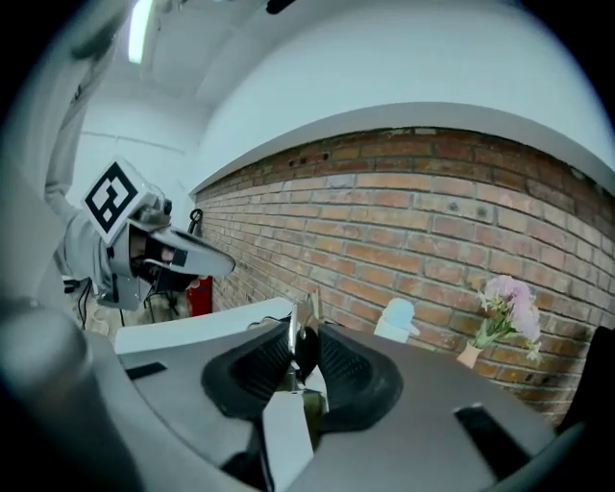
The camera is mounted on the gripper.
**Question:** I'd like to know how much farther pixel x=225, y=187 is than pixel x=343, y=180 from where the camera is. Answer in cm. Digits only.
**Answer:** 68.0

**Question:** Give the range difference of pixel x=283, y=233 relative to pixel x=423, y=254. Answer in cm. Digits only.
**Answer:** 32.2

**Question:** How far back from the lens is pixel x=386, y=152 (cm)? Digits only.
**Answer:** 38.2

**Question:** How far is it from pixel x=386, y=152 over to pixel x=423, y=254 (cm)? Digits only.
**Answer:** 33.4

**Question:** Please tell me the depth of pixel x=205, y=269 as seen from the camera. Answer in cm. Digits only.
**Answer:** 14.6

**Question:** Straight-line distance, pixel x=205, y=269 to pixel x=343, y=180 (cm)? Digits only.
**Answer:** 49.2

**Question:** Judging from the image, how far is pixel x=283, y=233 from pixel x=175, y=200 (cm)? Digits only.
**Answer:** 248.9

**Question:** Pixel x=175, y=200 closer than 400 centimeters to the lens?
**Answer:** yes

